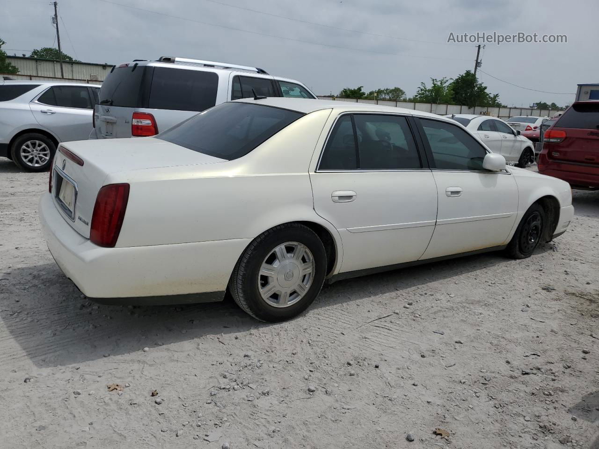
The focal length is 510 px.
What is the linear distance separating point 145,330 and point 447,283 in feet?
9.05

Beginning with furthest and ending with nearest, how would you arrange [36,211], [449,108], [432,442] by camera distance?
[449,108] → [36,211] → [432,442]

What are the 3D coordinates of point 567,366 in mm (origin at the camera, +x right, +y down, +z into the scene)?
(1781, 947, 3387)

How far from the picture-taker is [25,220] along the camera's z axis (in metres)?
5.94

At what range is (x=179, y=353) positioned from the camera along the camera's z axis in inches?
128

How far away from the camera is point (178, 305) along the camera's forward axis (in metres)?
3.90

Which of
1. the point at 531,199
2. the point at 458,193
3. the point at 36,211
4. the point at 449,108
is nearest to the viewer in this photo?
the point at 458,193

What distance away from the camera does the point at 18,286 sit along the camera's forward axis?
4027mm

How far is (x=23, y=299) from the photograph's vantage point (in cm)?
381

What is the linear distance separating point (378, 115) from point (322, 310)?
5.51 feet

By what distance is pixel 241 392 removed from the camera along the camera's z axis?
2906 mm

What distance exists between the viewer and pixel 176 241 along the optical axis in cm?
308

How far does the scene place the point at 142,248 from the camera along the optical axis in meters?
2.99

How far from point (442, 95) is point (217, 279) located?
6216cm

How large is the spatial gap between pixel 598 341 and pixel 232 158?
300 centimetres

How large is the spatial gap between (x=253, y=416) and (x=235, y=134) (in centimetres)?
205

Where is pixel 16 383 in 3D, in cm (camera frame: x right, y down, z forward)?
(-158, 88, 284)

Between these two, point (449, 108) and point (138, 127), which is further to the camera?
point (449, 108)

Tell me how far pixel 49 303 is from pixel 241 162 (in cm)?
182

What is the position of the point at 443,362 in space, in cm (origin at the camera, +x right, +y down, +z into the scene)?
(95, 91, 336)

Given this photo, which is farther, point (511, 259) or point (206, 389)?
point (511, 259)

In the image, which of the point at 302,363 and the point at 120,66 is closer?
the point at 302,363

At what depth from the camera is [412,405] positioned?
2.88 metres
